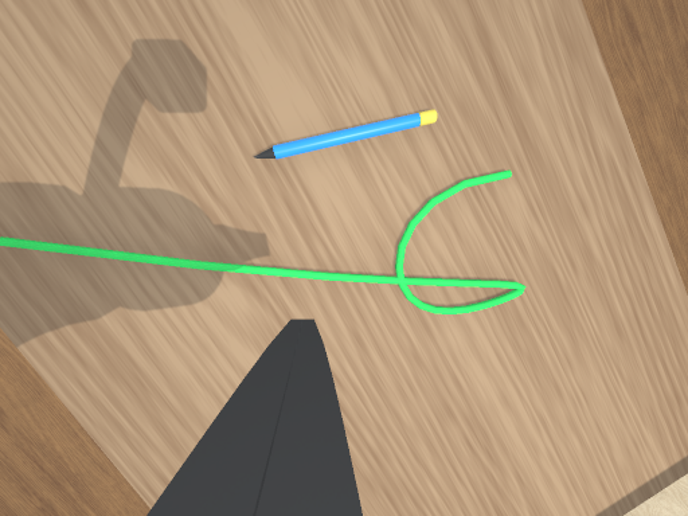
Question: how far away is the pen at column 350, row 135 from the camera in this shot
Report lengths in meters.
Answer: about 0.189 m

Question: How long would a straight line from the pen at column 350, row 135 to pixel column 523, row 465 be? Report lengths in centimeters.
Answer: about 33.9 cm

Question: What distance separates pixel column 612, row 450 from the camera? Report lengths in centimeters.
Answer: about 25.5 cm

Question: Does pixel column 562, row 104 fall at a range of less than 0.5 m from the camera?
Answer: yes

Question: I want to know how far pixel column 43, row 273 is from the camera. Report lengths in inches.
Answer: about 7.3 in

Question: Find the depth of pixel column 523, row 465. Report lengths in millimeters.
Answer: about 246 mm

